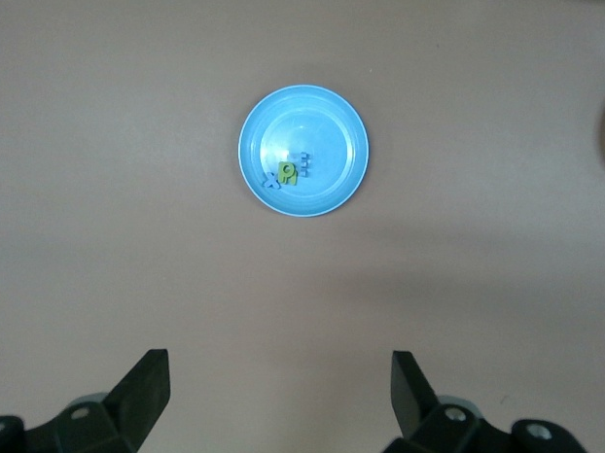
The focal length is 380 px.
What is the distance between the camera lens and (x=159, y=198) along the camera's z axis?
0.610 m

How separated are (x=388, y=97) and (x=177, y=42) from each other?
33.9 centimetres

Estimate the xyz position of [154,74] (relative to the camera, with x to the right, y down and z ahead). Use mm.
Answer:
(-232, -238, 588)

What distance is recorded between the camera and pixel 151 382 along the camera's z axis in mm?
133

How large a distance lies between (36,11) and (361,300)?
0.681m

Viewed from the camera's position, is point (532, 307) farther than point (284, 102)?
Yes

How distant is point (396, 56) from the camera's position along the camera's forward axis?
583mm

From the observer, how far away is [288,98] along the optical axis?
0.577 m

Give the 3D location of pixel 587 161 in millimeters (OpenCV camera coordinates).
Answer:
(458, -104, 600)

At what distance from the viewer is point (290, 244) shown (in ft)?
2.027

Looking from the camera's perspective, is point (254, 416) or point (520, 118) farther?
point (254, 416)

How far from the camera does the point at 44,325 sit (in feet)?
2.085

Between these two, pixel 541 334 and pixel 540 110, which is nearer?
pixel 540 110

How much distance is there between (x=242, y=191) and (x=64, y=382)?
45.7cm

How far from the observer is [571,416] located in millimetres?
651

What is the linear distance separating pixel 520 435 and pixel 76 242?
0.678 metres

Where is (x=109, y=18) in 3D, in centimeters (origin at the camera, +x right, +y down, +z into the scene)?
(-29.7, -32.0, 57.8)

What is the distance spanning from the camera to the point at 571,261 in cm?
62.0

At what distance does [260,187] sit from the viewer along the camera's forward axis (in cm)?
59.4

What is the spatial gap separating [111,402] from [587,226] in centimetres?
72.7

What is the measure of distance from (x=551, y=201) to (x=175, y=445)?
2.507 feet
